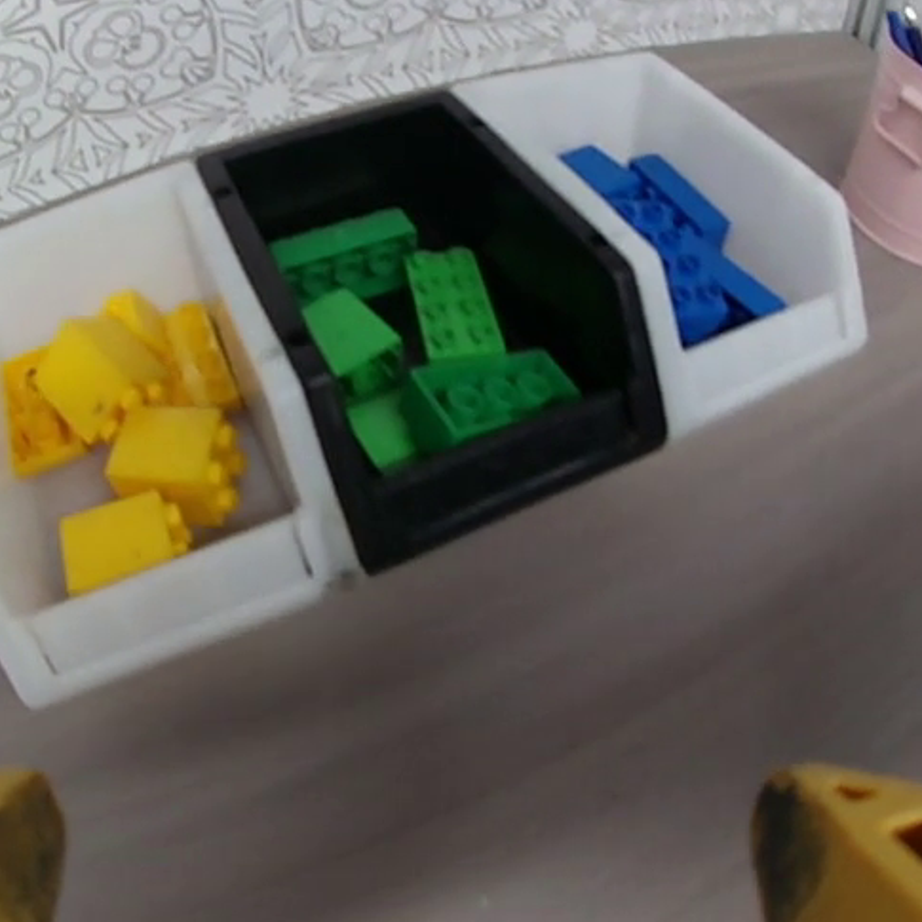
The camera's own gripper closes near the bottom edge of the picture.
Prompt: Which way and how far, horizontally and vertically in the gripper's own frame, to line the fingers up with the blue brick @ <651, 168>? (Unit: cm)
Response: right 13.0 centimeters, up 3.7 centimeters

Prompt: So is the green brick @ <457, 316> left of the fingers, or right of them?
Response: right

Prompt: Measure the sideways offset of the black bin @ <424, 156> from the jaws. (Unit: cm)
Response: right 1.5 centimeters

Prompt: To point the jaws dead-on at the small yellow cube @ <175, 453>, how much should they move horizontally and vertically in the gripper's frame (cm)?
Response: left 7.7 centimeters, down 4.6 centimeters

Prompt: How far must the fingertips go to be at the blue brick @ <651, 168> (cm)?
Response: 35.8 centimeters

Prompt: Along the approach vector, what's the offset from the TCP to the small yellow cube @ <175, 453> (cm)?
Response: 18.5 centimeters

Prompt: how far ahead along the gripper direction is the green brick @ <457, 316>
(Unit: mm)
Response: 253 millimeters

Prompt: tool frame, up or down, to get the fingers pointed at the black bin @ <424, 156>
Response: up

